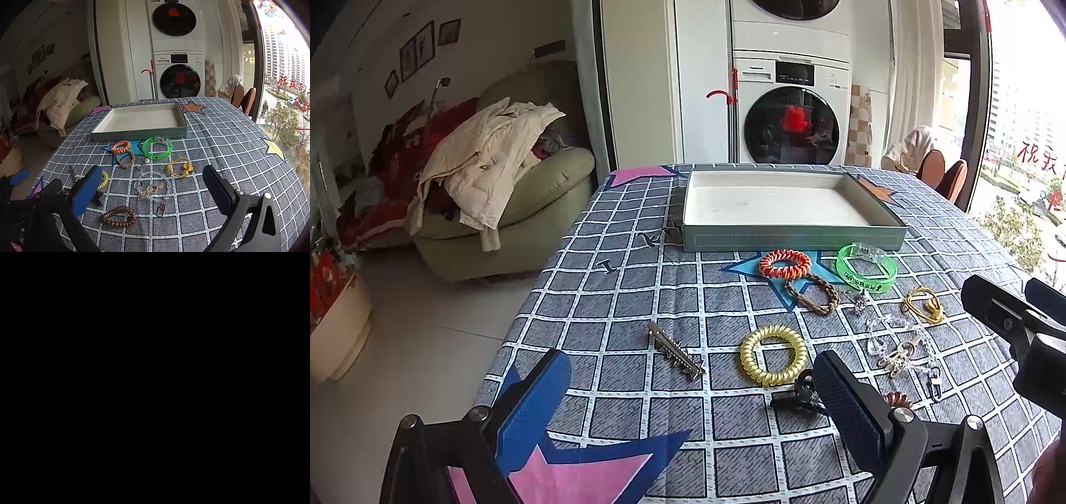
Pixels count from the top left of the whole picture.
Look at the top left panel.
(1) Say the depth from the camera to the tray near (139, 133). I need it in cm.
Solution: About 32.5 cm.
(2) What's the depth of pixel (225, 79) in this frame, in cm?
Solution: It's about 107.9 cm away.
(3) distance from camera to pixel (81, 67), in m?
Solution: 1.270 m or so.
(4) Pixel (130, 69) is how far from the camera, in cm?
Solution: Pixel (130, 69) sits about 118.6 cm away.
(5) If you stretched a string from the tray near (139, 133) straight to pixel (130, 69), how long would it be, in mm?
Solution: Around 1134 mm, point to point.
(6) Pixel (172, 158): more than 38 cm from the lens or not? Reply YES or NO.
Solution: NO
